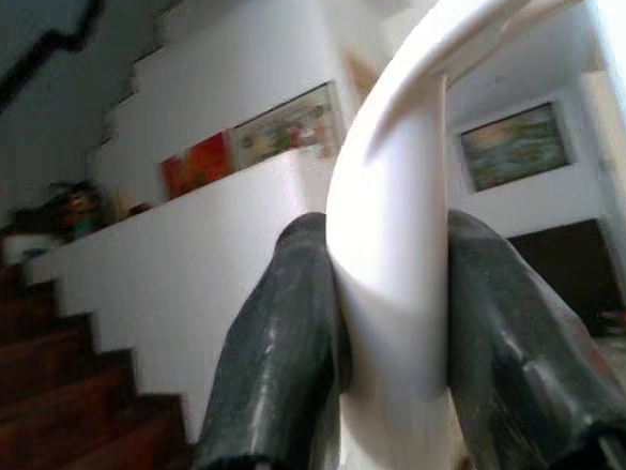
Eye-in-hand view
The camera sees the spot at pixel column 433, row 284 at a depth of 68 mm.
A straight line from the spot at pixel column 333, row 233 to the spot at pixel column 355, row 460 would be 46 mm long.
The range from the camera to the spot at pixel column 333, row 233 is 71 mm.
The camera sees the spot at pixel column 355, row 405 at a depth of 80 mm.
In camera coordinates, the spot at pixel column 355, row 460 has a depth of 85 mm.
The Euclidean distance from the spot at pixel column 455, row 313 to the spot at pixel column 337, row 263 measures 20 mm.
